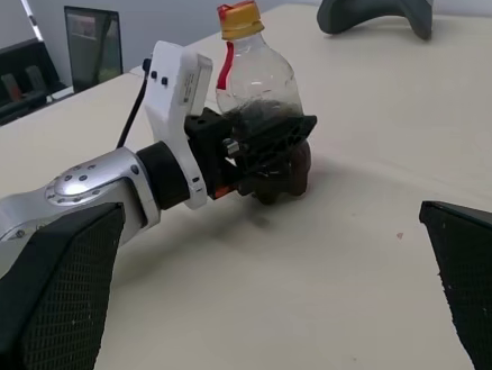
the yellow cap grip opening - 2.7 centimetres
